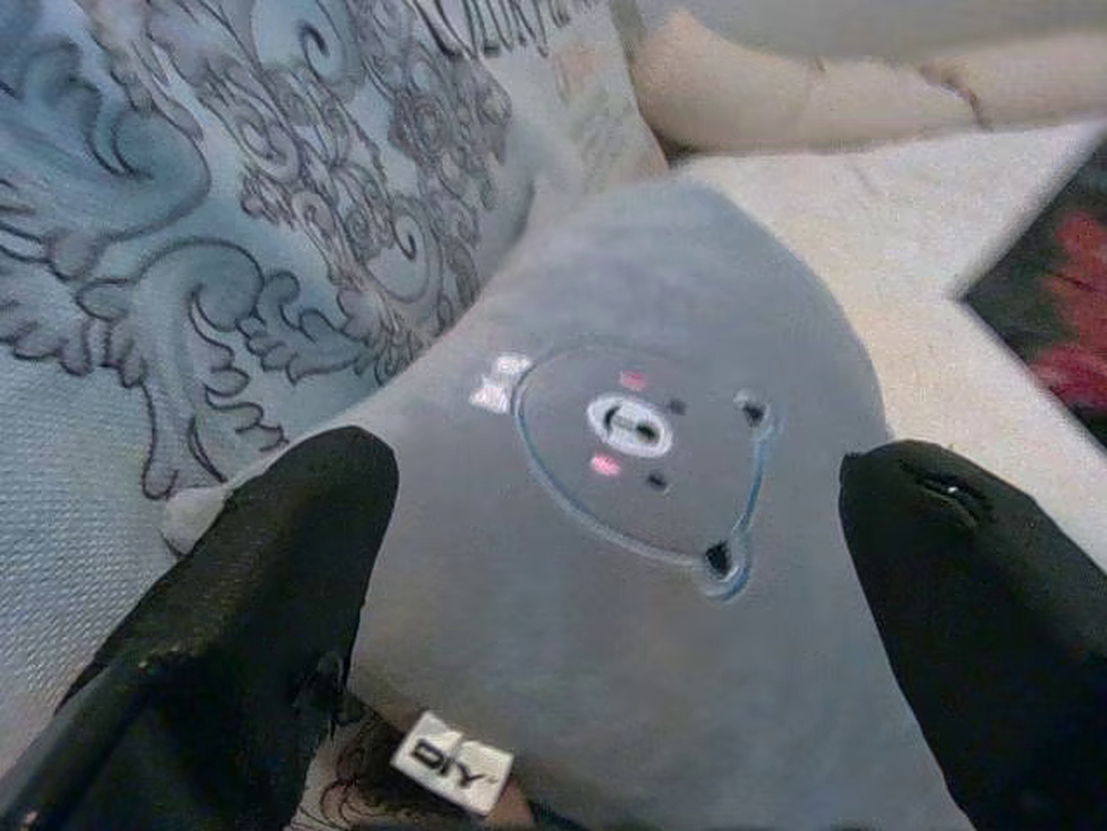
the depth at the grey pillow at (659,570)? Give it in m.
0.197

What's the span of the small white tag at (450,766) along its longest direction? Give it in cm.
2.9

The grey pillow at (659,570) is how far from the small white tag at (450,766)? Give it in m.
0.074

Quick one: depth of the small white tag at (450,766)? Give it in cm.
18.1

